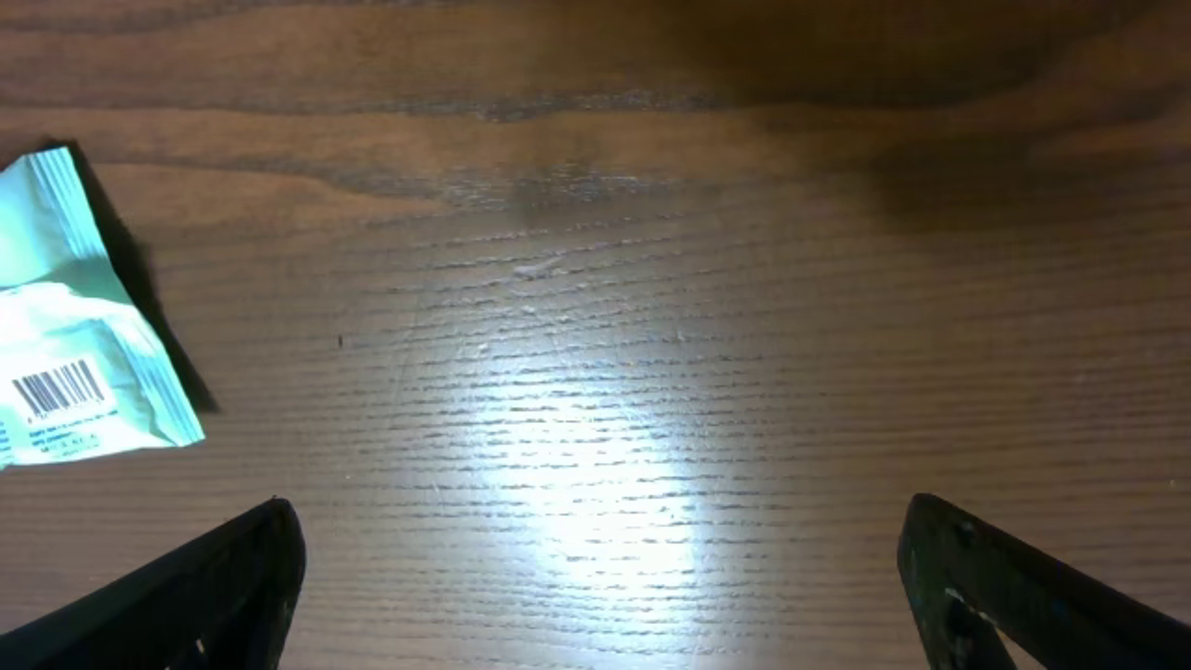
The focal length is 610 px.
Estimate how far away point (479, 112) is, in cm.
14.6
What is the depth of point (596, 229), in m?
0.152
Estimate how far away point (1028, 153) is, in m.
0.136
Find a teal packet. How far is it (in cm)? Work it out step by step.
Pixel: (93, 397)
Edge pixels: (62, 150), (102, 454)
Apparent span = sqrt((102 - 62)^2 + (454 - 150)^2) = 307 px
True span: about 8.5 cm
Distance from the camera = focal length * true span / apparent span = 610 * 8.5 / 307 = 16.9 cm
